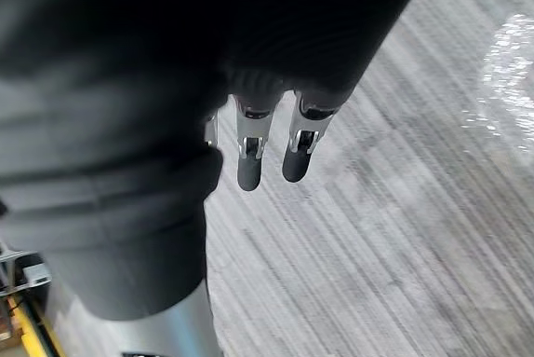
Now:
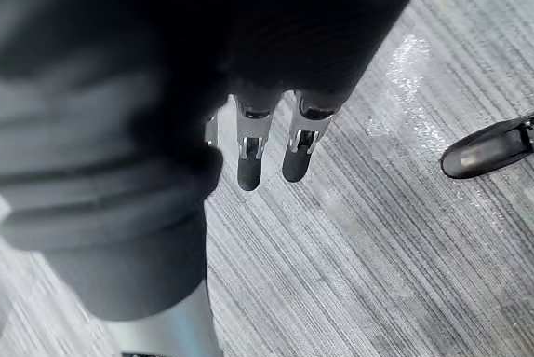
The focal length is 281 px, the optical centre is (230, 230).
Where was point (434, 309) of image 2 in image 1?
[530, 325]
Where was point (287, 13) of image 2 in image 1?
on the gripper
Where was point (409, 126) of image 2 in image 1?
[512, 117]
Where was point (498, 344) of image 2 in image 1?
out of view
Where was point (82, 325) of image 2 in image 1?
hidden
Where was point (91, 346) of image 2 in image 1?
hidden
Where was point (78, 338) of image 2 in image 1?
hidden
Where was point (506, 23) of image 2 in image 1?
out of view
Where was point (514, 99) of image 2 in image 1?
out of view
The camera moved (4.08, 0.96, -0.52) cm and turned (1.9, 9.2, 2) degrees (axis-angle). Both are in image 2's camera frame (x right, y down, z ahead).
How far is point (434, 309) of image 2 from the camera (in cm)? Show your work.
Match in image 1: (530, 325)
Lens distortion: too large to triangulate
Estimated depth ≈ 53.7 cm
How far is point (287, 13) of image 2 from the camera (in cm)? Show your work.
Match in image 1: it moves with the camera, so can't triangulate
Estimated depth ≈ 5.6 cm
